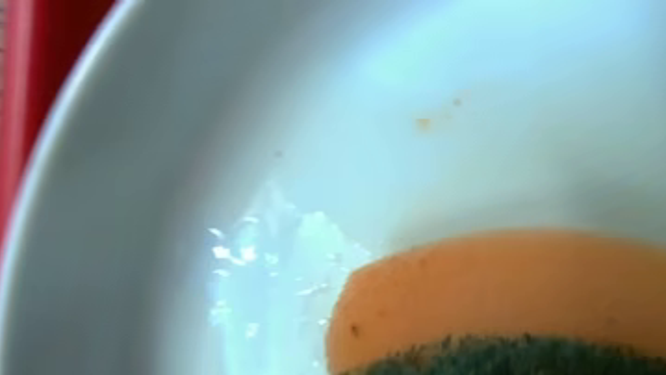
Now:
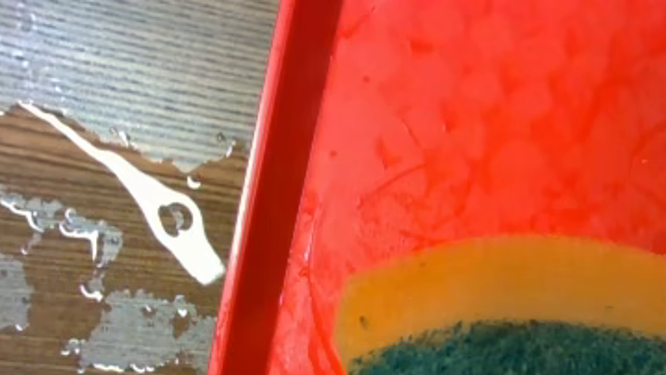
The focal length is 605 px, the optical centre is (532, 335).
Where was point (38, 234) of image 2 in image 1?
out of view
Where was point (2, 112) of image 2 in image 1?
out of view
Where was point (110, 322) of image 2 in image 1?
out of view
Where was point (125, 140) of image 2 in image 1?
out of view
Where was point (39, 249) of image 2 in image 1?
out of view
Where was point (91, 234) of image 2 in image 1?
out of view
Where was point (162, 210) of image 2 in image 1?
out of view
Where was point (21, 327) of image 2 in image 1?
out of view
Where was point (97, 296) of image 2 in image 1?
out of view
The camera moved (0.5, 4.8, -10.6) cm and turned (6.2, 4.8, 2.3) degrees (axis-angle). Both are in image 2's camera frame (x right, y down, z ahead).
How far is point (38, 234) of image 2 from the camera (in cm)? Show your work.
Same point in image 1: out of view, so can't triangulate
Depth by eye ≈ 18.7 cm
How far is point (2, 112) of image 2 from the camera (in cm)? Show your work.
Same point in image 1: out of view, so can't triangulate
Depth by eye ≈ 18.2 cm
